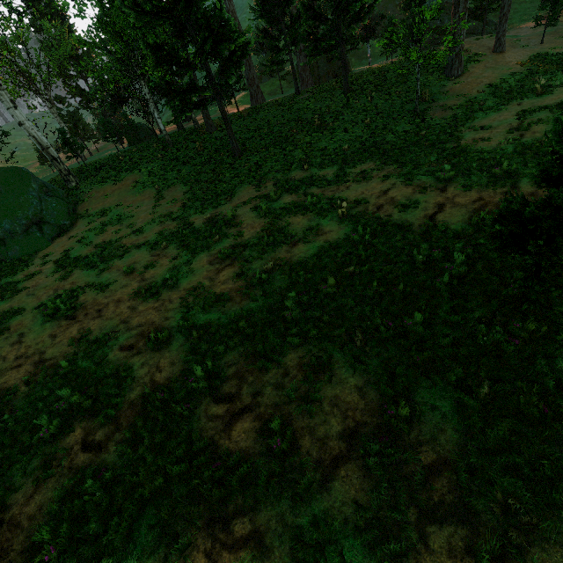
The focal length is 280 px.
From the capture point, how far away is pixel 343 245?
31.4 ft

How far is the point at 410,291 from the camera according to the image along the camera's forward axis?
7.05 meters

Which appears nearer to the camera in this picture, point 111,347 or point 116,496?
point 116,496

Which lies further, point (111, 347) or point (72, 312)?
point (72, 312)

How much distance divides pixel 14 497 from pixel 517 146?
18.9m

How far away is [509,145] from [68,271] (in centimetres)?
2163

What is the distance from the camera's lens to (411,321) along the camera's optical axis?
616cm

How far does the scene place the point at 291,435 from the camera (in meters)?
4.98

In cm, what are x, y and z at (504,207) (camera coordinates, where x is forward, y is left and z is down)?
(475, -377, -126)

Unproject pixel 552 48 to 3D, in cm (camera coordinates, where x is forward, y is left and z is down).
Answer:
(2123, -2047, -1755)

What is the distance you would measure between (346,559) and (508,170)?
493 inches

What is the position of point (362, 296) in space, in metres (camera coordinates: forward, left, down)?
(7.52, -2.17, 0.39)

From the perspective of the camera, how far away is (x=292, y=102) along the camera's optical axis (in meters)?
25.4

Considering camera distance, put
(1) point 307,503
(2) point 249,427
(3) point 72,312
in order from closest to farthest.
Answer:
(1) point 307,503
(2) point 249,427
(3) point 72,312

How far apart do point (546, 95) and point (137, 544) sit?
24.7m

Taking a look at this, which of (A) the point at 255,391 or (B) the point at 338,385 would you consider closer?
(B) the point at 338,385

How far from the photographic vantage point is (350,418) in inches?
200

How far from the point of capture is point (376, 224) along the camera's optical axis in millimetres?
10125

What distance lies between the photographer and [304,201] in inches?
502

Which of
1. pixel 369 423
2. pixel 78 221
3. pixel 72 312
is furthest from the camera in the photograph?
pixel 78 221

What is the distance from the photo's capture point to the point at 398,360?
5.74m

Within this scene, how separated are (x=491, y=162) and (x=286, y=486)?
42.7ft

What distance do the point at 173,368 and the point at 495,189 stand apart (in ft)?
38.5
